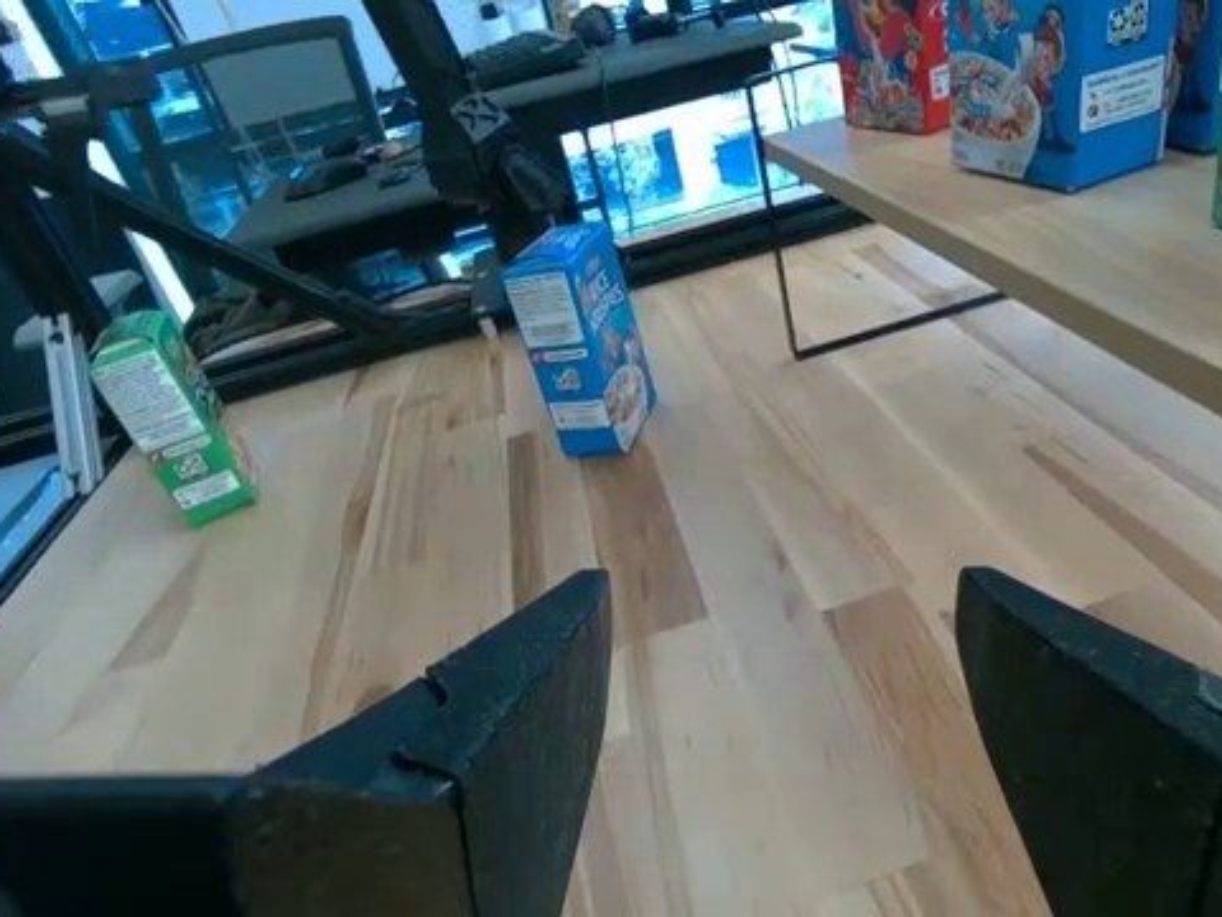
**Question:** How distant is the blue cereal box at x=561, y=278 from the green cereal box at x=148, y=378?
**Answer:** 26.2 cm.

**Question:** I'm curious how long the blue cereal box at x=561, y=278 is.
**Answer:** 13.2 cm.

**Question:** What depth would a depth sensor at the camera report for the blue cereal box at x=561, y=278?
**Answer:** 44.6 cm.

